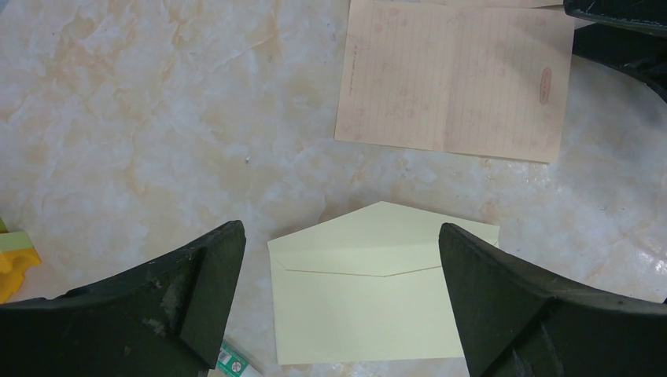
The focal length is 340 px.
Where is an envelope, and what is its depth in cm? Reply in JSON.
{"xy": [362, 308], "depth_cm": 32.9}
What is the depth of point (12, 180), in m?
0.35
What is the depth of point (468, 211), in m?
0.32
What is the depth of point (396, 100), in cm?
32.7
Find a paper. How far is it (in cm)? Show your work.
Pixel: (457, 71)
Endpoints: (343, 65), (566, 87)
Span in pixels = sqrt((566 - 343)**2 + (87 - 65)**2) = 224 px
Actual span ~ 21.3 cm
Depth = focal length * actual span / span in pixels = 340 * 21.3 / 224 = 32.3 cm
